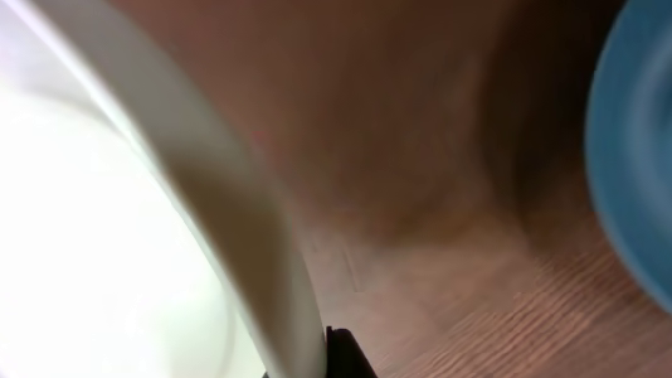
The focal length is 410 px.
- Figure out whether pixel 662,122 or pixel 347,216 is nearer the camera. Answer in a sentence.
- Pixel 662,122 is nearer the lens.
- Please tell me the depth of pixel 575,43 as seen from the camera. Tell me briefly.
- 23.4 cm, roughly.
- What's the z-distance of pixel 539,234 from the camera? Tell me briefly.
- 23.9 cm from the camera.
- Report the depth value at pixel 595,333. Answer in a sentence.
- That's 22.9 cm.
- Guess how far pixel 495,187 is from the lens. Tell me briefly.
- Close to 24.8 cm.
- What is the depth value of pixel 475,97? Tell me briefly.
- 25.2 cm from the camera.
